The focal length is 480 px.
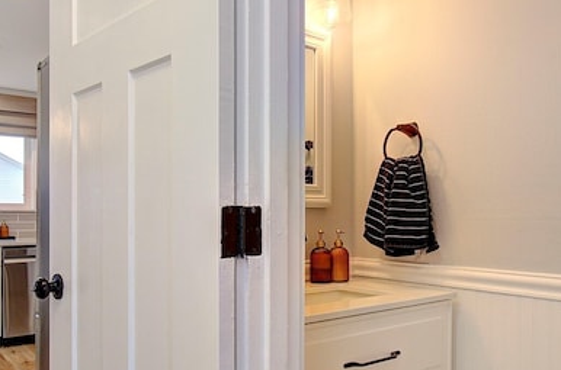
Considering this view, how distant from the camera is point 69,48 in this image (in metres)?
1.22

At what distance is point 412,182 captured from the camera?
1.69m

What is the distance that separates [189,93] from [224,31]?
114 mm

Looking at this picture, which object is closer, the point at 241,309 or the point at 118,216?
the point at 241,309

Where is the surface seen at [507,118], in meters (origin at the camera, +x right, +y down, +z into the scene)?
(0.71, -0.20, 1.54)

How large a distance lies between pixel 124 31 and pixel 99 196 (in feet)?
1.14

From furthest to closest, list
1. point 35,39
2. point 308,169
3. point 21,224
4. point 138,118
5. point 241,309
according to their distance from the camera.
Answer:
point 21,224, point 35,39, point 308,169, point 138,118, point 241,309

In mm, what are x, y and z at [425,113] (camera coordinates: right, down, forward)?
(518, -251, 1770)

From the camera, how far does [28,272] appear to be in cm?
406

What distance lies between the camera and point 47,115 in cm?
186

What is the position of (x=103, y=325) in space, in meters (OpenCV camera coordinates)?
(-0.38, 0.30, 1.01)

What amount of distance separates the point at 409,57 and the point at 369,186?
1.65 feet

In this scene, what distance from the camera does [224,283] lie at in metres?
0.76

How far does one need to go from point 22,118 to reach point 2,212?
2.94ft

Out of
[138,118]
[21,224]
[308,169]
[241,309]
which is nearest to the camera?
[241,309]

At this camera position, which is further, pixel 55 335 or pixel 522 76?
pixel 522 76

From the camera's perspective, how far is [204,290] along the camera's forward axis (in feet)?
2.53

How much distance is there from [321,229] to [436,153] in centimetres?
52

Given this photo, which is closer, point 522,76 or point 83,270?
point 83,270

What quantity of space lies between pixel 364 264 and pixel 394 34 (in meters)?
0.90

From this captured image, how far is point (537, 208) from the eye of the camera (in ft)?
4.80

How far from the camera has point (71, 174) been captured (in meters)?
1.17

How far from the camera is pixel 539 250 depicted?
1450mm
